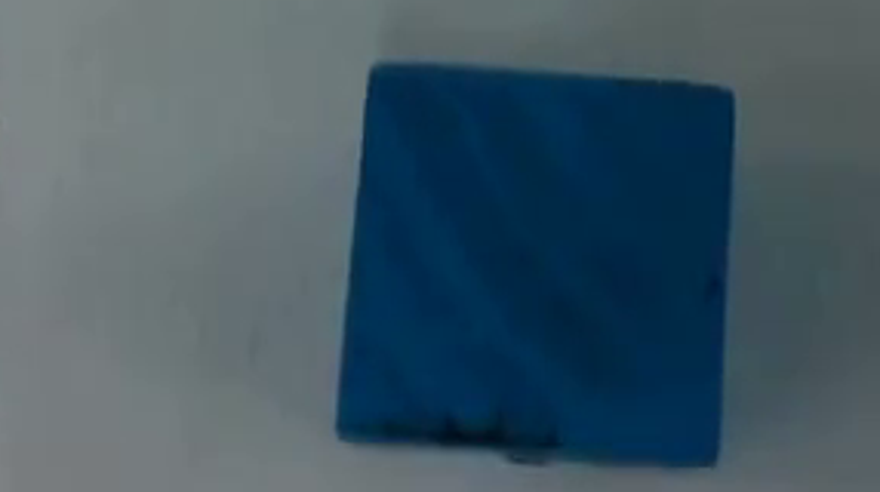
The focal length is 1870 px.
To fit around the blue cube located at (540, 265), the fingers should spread 4.8 cm.
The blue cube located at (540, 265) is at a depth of 24.1 cm.
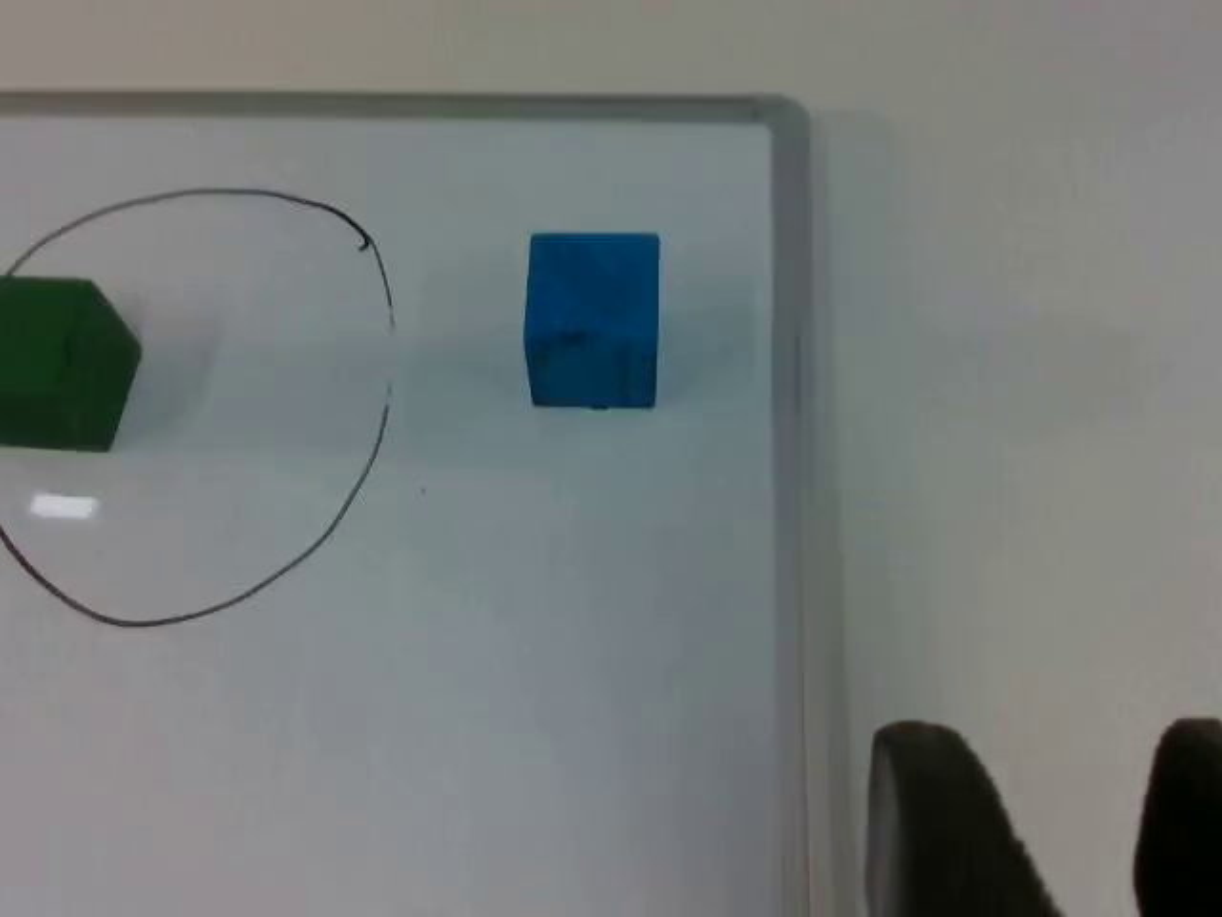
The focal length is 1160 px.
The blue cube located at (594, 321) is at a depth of 41.7 cm.
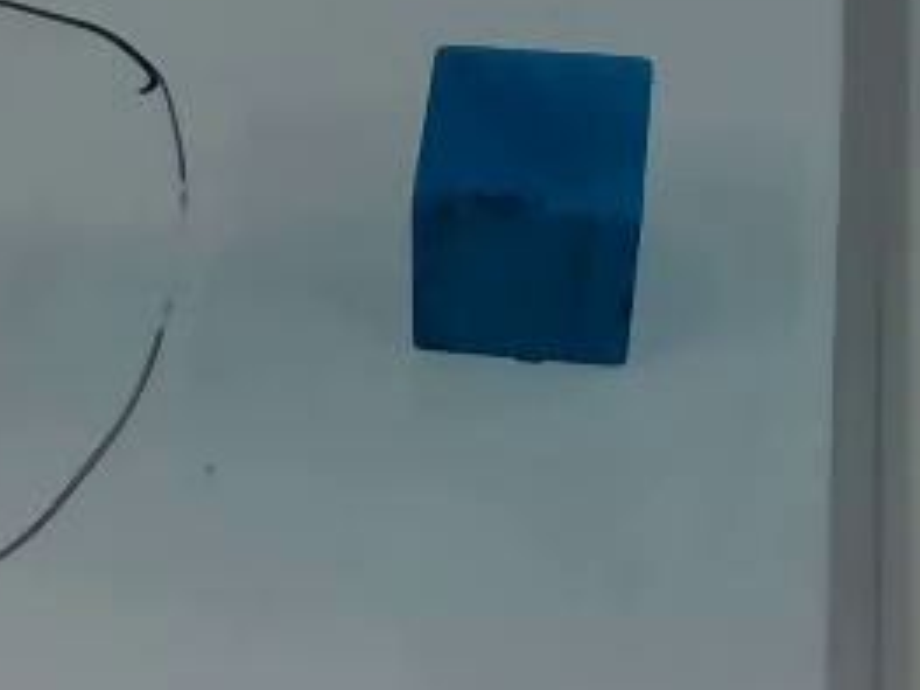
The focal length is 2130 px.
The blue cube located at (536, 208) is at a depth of 44.4 cm.
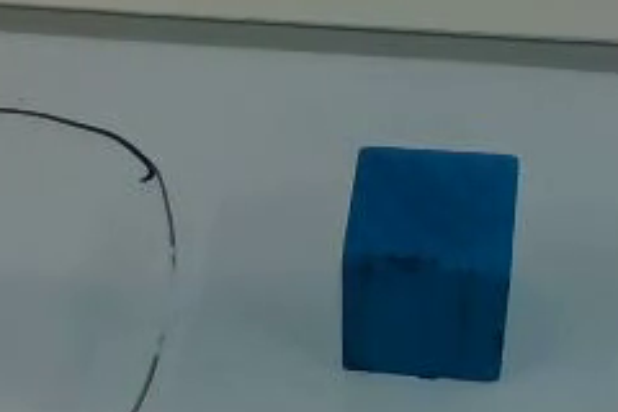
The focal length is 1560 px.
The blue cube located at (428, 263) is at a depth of 44.4 cm.
